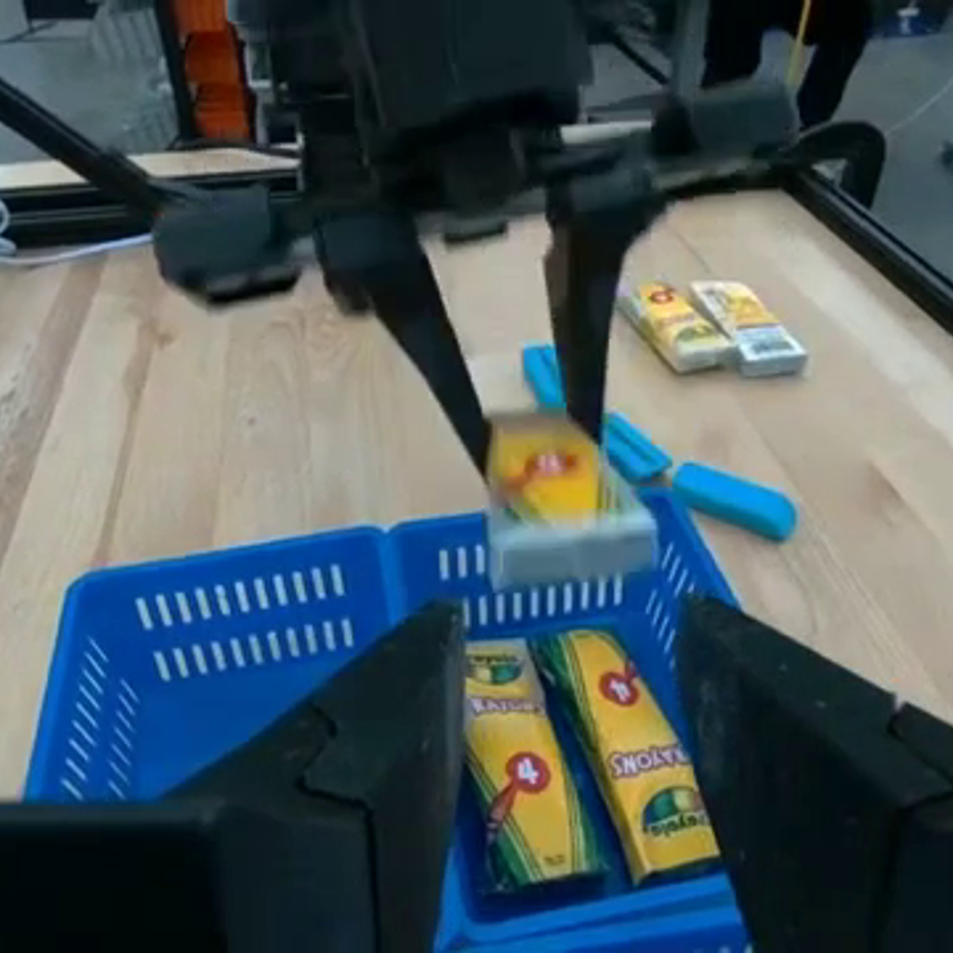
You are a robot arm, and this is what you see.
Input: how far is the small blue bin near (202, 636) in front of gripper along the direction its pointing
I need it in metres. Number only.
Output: 0.188
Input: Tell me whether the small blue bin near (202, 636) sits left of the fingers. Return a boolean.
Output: true
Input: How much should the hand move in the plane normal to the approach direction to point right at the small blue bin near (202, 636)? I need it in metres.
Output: 0.119 left, then 0.115 down
